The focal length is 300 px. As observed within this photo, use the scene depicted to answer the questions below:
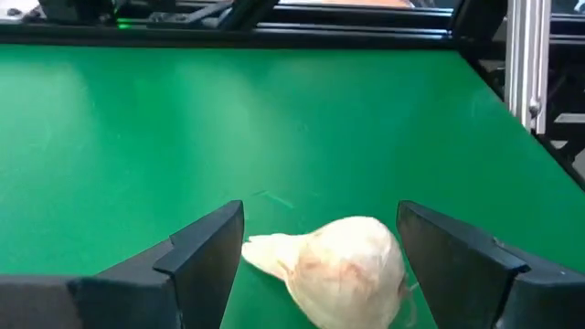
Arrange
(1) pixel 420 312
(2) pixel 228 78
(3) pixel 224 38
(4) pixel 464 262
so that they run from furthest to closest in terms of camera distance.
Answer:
(3) pixel 224 38 > (2) pixel 228 78 > (1) pixel 420 312 > (4) pixel 464 262

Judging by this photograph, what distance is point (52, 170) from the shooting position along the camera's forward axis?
0.171m

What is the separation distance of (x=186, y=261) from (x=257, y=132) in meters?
0.140

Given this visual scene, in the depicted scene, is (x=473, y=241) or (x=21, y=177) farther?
(x=21, y=177)

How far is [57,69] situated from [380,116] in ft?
0.851

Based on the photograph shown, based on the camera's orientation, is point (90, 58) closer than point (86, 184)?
No

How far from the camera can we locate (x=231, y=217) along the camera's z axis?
0.299 ft

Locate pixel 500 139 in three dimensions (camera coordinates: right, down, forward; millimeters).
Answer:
(142, -20, 202)

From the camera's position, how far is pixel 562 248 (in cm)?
14.9

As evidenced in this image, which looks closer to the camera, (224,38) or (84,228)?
(84,228)

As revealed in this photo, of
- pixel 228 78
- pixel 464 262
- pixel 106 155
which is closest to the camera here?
pixel 464 262

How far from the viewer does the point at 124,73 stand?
0.782 ft

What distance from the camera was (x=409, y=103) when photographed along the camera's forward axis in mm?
226

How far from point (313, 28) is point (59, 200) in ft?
0.787

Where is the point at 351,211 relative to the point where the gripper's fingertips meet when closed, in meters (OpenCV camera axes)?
(0.020, 0.005, 0.050)

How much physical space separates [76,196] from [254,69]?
0.158 metres

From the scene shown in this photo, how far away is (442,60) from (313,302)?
10.29 inches

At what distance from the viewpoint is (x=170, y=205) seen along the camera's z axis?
15.8 cm

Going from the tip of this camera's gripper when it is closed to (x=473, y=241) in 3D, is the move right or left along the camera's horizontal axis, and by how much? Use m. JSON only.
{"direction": "right", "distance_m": 0.033}

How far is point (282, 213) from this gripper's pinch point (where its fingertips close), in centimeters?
5.1

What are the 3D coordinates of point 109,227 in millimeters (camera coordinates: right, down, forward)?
(-94, 30, 148)

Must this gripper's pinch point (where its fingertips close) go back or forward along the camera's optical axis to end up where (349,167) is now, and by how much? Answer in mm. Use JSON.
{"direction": "forward", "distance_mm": 71}

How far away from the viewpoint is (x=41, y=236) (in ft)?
0.471

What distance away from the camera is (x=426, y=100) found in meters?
0.230

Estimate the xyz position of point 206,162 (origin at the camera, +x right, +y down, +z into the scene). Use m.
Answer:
(-0.054, -0.003, 0.180)

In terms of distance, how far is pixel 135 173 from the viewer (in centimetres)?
17.2
